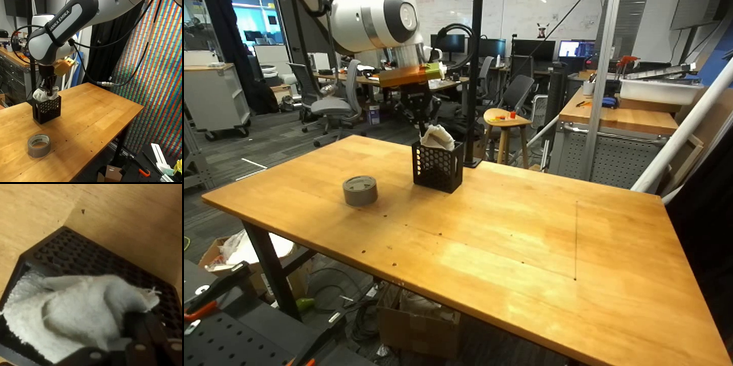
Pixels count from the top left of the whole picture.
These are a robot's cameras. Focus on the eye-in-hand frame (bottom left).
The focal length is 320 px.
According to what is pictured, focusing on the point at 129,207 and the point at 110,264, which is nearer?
the point at 110,264

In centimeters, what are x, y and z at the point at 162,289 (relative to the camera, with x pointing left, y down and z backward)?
(-6.7, 1.4, -30.1)

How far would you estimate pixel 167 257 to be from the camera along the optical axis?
12.84 inches

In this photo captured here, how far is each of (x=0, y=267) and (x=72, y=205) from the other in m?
0.108

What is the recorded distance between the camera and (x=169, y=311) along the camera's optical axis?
254 mm

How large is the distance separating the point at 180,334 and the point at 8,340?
124mm

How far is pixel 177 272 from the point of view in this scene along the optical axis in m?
0.329

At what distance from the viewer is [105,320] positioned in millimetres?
153

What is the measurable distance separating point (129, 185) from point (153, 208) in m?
0.031

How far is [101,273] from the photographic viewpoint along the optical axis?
0.252 m

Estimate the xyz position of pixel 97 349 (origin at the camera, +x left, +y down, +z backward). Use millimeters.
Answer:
(-3, 29, -124)

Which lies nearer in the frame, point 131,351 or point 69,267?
point 131,351

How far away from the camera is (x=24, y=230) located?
0.338 meters

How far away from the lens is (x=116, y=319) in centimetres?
16.0

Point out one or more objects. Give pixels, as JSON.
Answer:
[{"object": "off-white towel", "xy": [81, 309]}]

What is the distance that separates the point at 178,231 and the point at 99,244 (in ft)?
0.259

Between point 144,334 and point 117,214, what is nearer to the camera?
point 144,334

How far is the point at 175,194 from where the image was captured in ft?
1.009
